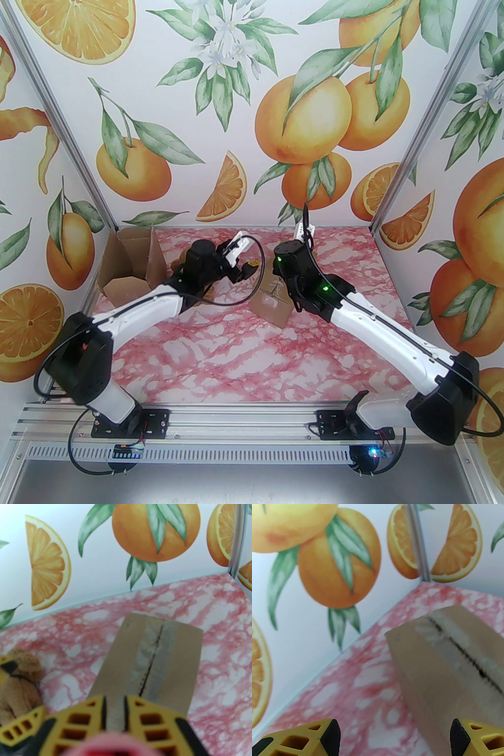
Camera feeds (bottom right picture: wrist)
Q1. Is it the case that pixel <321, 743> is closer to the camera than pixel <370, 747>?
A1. yes

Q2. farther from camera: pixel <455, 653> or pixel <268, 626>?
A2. pixel <268, 626>

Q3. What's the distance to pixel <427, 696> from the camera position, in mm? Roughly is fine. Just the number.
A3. 184

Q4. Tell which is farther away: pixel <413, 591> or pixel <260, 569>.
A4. pixel <413, 591>

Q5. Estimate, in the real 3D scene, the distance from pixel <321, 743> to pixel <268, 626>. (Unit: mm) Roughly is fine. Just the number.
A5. 389

